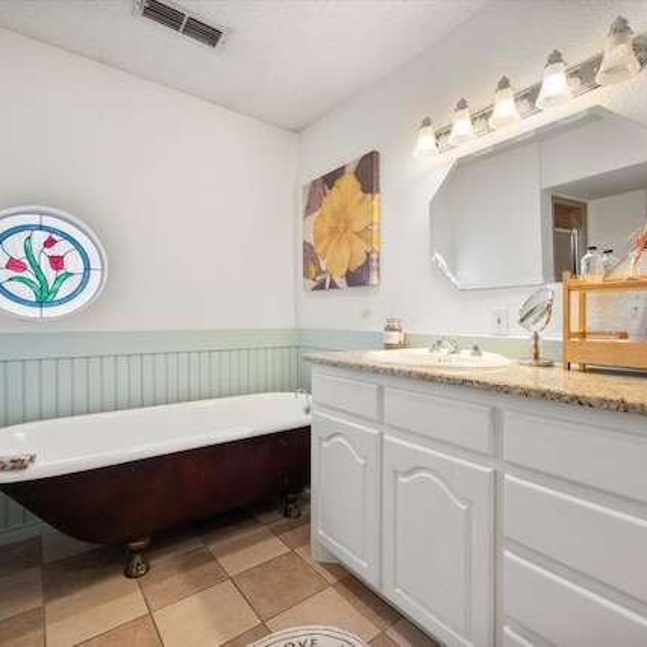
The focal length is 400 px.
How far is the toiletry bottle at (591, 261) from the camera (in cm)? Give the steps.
Edges: (591, 245), (591, 281)
Physical size: about 12.6 cm
Apparent size = 281 - 245 = 36 px
Distance from the camera = focal length * physical size / apparent size = 400 * 12.6 / 36 = 140.0 cm
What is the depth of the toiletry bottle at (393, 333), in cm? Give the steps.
Edges: (393, 317), (393, 349)
Physical size: about 16.3 cm
Apparent size = 349 - 317 = 32 px
Distance from the camera = focal length * physical size / apparent size = 400 * 16.3 / 32 = 203.8 cm
